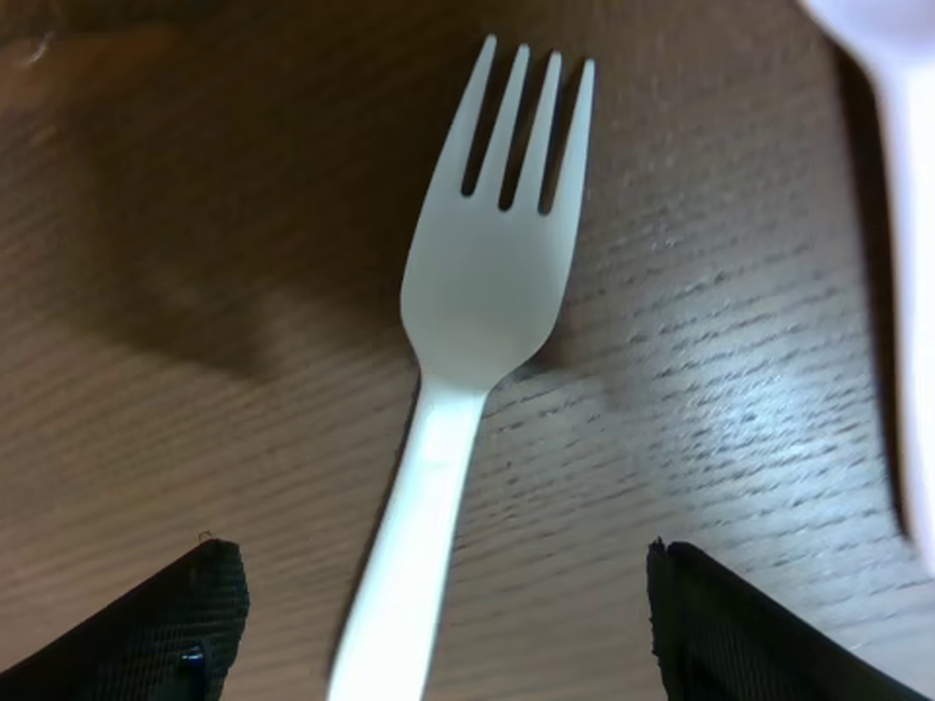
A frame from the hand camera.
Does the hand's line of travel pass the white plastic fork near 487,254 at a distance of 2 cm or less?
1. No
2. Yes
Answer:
1
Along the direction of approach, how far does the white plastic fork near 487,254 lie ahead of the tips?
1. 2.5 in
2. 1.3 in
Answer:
2
